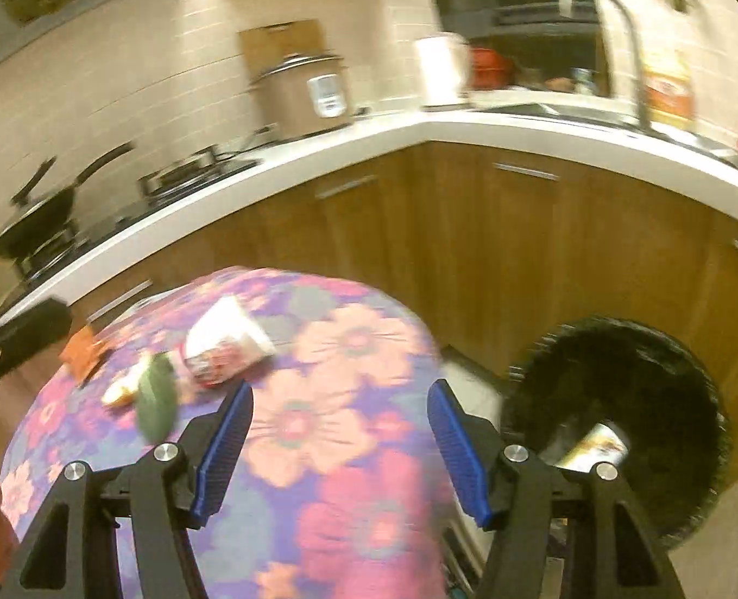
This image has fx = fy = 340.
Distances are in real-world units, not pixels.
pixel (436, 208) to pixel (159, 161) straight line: 0.867 m
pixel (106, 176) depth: 0.758 m
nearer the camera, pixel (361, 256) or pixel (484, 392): pixel (361, 256)
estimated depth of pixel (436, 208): 0.842 m
